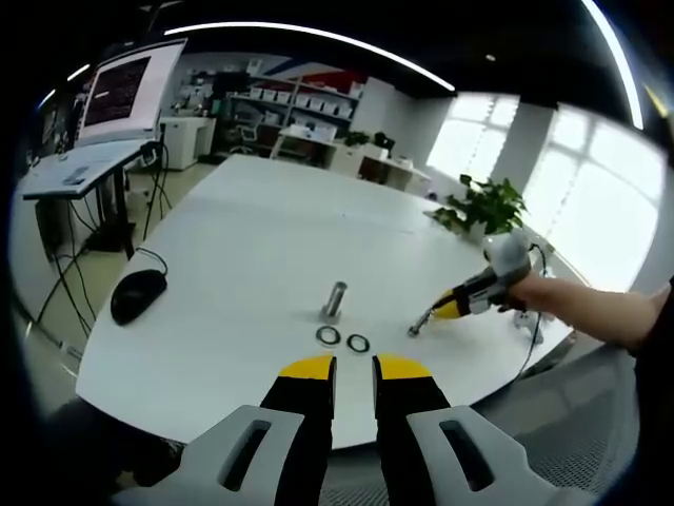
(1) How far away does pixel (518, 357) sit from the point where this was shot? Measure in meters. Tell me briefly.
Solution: It's roughly 0.37 metres from the lens.
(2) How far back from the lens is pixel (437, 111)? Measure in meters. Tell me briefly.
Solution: Looks like 4.06 metres.
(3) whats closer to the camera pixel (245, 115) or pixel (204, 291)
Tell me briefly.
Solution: Pixel (204, 291) is closest.
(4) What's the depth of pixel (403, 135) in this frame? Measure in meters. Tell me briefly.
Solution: The depth is 5.27 metres.
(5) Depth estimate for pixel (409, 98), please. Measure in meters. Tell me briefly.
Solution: 4.76 metres from the camera.
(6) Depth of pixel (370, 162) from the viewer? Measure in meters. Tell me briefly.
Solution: Roughly 3.88 metres.
